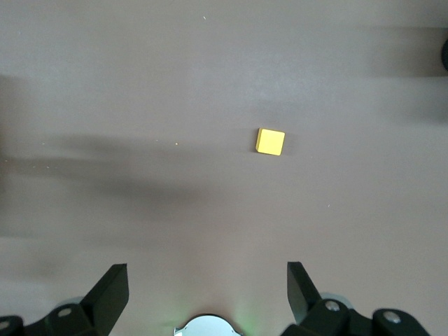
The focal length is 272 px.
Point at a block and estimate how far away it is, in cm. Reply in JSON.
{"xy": [270, 141], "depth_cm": 57.9}
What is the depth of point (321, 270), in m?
0.69
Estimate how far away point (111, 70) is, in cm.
59.1
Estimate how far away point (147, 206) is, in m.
0.66
